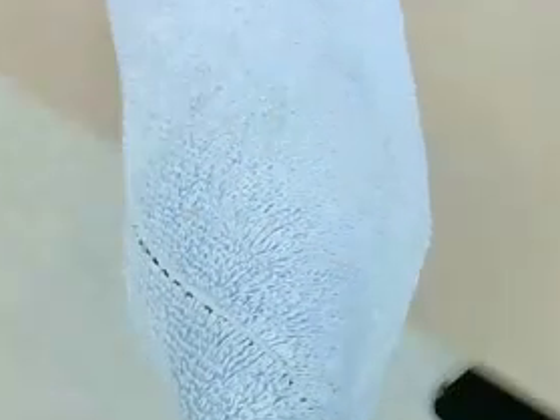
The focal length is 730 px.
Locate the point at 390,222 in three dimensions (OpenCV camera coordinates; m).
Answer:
(0.023, 0.002, 0.153)

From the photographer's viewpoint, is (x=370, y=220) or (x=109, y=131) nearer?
(x=370, y=220)

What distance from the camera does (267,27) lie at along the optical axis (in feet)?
0.499

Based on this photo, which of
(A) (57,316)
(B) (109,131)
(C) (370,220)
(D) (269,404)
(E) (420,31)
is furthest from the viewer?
(A) (57,316)

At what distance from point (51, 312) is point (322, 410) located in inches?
56.69

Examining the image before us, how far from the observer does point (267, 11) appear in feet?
0.503

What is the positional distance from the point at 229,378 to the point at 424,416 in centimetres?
148.5

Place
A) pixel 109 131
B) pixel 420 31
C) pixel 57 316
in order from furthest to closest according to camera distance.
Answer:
pixel 57 316, pixel 109 131, pixel 420 31

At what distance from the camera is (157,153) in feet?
0.476

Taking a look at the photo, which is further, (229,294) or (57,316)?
(57,316)

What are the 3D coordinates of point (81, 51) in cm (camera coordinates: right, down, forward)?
(-11.3, -9.3, 40.3)

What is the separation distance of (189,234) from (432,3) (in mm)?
285

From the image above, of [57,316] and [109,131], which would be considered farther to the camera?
[57,316]

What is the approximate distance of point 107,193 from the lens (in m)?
1.356

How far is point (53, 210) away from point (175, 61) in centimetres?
129.9

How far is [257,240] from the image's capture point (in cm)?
13.4

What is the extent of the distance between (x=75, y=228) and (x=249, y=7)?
1.301 meters

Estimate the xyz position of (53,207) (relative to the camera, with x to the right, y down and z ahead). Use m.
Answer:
(-0.442, -0.008, 1.377)

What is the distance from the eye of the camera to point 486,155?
1.324 feet

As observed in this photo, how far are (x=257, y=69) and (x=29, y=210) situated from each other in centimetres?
133.2

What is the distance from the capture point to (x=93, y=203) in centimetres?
136.7

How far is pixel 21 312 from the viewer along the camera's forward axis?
1477 mm

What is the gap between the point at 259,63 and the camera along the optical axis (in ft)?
0.487
